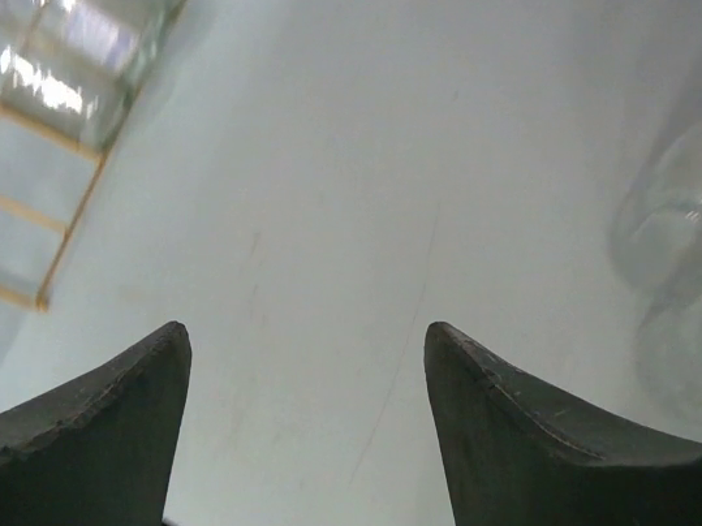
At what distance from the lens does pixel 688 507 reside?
50 mm

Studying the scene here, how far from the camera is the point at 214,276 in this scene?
538 millimetres

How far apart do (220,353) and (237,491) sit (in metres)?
0.122

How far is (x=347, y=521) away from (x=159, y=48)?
0.531 meters

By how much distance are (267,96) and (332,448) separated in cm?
36.0

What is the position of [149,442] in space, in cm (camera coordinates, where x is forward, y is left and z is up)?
(11.1, 4.1, -3.6)

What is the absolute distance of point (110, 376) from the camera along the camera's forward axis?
0.100 metres

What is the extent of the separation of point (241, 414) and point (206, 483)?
2.61 inches

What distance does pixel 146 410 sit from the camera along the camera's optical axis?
10.8 cm

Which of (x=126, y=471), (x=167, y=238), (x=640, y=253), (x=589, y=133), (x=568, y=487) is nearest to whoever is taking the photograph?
(x=568, y=487)

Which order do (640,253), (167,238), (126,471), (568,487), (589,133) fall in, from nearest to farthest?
(568,487) → (126,471) → (640,253) → (589,133) → (167,238)

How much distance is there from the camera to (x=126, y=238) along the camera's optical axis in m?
0.567

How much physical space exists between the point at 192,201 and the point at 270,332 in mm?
166

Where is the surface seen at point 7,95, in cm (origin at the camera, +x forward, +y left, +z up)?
(51.2, 33.2, 16.2)

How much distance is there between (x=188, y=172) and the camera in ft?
1.897

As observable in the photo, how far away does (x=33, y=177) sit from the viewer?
0.614 m

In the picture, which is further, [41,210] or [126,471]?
[41,210]

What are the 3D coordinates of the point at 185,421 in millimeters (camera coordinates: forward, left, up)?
(499, 151, -144)

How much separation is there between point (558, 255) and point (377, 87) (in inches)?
9.45

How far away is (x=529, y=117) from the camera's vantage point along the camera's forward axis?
53.0cm

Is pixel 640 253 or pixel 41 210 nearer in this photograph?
pixel 640 253

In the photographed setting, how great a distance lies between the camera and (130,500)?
0.325 feet

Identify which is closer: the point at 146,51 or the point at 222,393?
the point at 222,393
